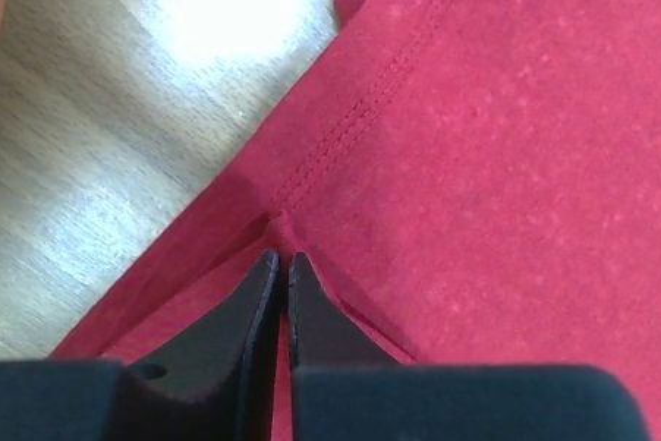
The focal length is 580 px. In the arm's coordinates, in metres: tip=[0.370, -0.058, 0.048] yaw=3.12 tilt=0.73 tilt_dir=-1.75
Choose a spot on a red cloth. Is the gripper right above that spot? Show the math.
Red cloth: pixel (516, 169)
Where the gripper would land: (273, 240)
Gap right in the picture: about 0.080 m
Gap up in the picture: about 0.021 m
Picture right, in the arm's axes = (cos(yaw), sin(yaw)) = (cos(3.12), sin(3.12)) = (-1.000, 0.022)
Picture up, in the arm's axes = (-sin(yaw), cos(yaw)) = (-0.022, -1.000)
Move = gap right * picture right + gap up * picture up = 0.080 * (-1.000, 0.022) + 0.021 * (-0.022, -1.000) = (-0.080, -0.019) m
Target = tip + move = (0.370, -0.058) + (-0.080, -0.019) = (0.290, -0.077) m
Length of the move = sqrt((-0.080)^2 + (-0.019)^2) = 0.082 m
Lined up (within 0.02 m)? 0.082 >= 0.02, so no
